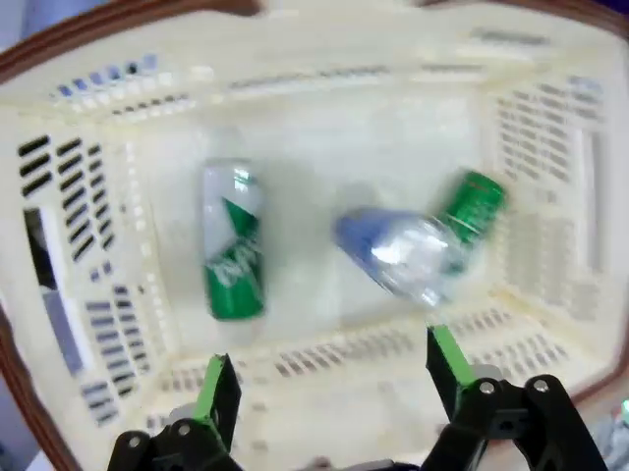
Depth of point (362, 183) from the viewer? About 12.8 in.
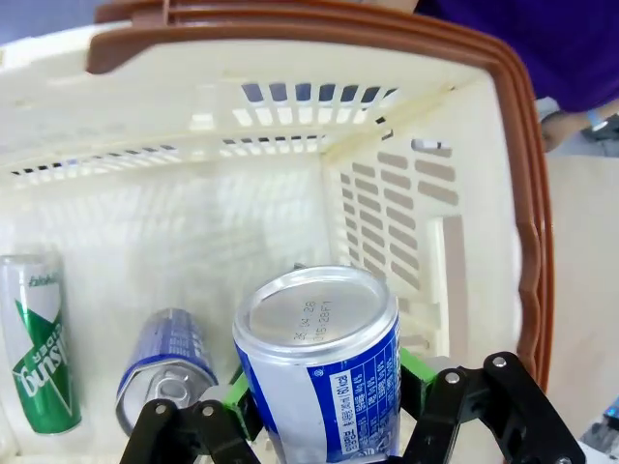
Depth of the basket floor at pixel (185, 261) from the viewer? About 10.4 in.
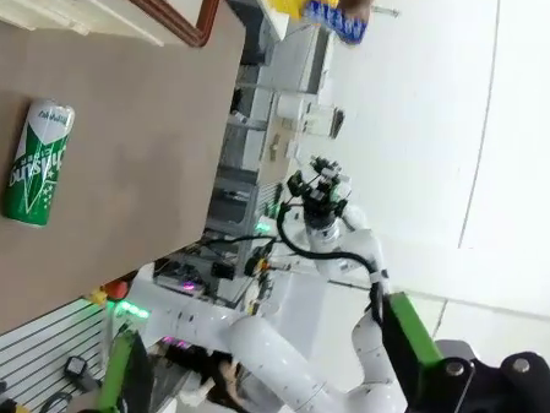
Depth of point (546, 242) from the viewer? About 156.5 in.
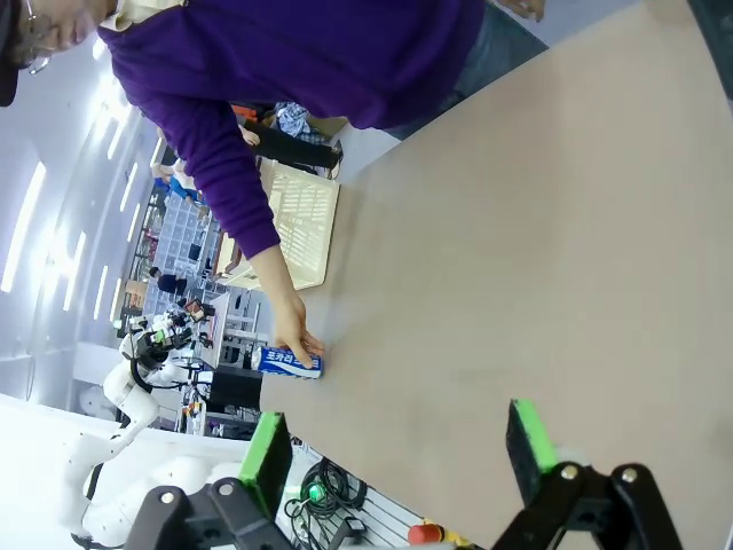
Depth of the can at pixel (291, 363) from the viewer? About 32.5 in.
